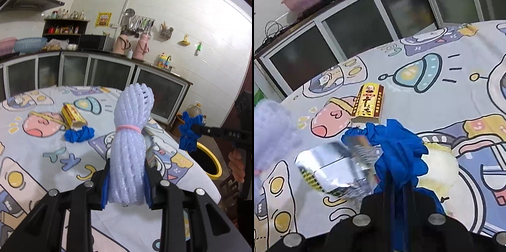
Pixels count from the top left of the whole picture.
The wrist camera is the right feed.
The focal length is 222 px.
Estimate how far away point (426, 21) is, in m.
1.81
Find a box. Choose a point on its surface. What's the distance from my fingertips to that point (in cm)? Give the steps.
Where the fingertips would meet: at (398, 180), depth ≈ 12.9 cm
Box: at (368, 101), depth ≈ 44.5 cm
Forward = object depth - fingertip depth = 44.5 - 12.9 = 31.6 cm
Right of the fingertips ≈ -5.8 cm
Down from the fingertips ≈ -7.2 cm
Total distance = √(forward² + right² + down²) = √(31.6² + (-5.8)² + (-7.2)²) = 32.9 cm
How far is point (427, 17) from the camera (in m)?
1.79
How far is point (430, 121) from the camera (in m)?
0.39
